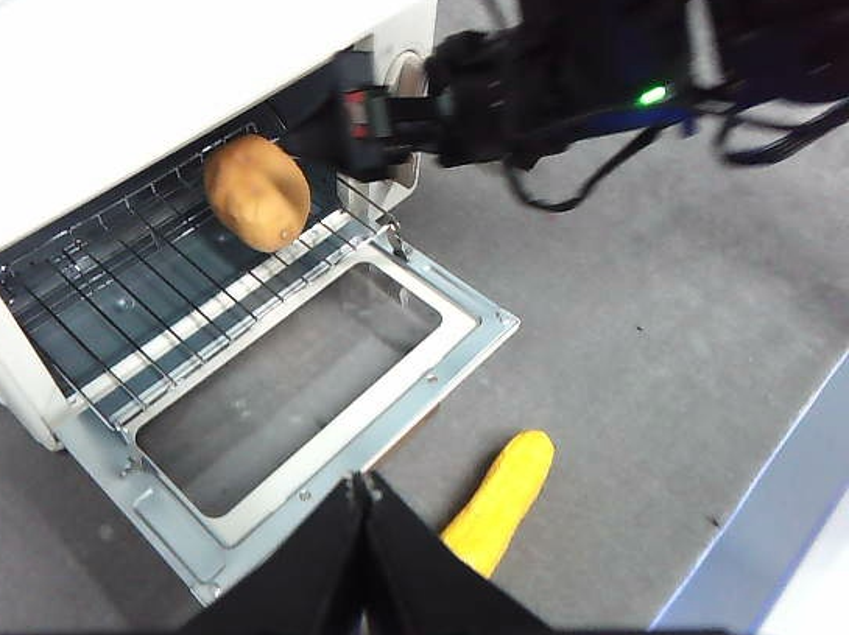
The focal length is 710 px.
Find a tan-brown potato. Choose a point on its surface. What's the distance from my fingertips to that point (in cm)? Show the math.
Where the fingertips would meet: at (367, 522), depth ≈ 12.3 cm
Tan-brown potato: at (254, 184), depth ≈ 47.6 cm
Forward = object depth − fingertip depth = 47.6 − 12.3 = 35.3 cm
Right of the fingertips ≈ -7.3 cm
Down from the fingertips ≈ -14.3 cm
Straight-line distance = √(forward² + right² + down²) = √(35.3² + (-7.3)² + (-14.3)²) = 38.8 cm
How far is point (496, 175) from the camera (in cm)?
68.5
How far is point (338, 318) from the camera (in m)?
0.581
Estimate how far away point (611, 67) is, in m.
0.328
